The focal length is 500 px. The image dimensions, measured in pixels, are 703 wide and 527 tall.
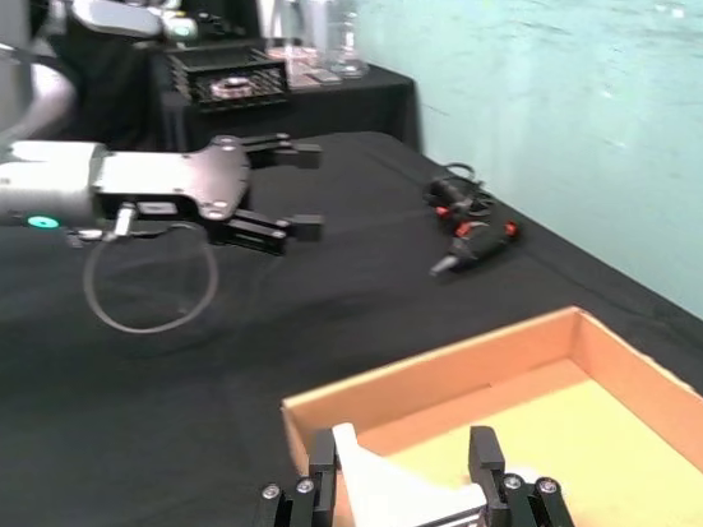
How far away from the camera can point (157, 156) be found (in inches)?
13.98

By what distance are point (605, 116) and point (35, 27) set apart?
749mm

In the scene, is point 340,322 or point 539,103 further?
point 539,103

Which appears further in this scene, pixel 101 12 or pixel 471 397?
pixel 101 12

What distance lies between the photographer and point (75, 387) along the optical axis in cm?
34.2

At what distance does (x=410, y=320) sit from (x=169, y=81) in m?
1.114

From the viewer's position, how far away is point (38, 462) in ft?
0.950

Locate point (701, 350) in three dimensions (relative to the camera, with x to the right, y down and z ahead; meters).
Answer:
(0.249, 0.062, 0.346)

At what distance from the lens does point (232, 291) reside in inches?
17.14

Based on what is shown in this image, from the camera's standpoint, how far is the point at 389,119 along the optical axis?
1.287m

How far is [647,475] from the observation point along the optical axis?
0.263 m

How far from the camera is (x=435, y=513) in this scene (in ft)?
0.442

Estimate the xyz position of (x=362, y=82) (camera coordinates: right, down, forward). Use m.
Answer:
(0.030, -0.458, 1.276)

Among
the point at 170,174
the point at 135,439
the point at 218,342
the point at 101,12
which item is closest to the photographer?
the point at 135,439

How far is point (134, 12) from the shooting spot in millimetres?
1151

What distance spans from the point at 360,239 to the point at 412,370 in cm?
23.6

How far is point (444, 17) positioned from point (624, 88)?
51.6 cm

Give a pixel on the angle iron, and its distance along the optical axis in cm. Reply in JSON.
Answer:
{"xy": [399, 500], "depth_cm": 13.8}
